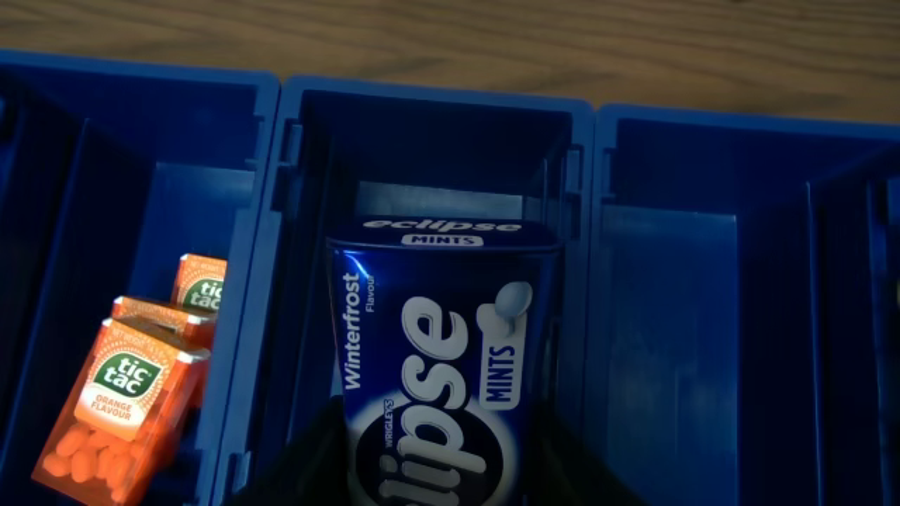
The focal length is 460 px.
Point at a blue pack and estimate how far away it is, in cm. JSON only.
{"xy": [442, 281], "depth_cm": 7.0}
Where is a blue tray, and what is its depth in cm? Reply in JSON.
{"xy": [161, 183], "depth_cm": 21.5}
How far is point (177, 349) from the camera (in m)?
0.165
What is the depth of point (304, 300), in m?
0.161
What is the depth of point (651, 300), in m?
0.212
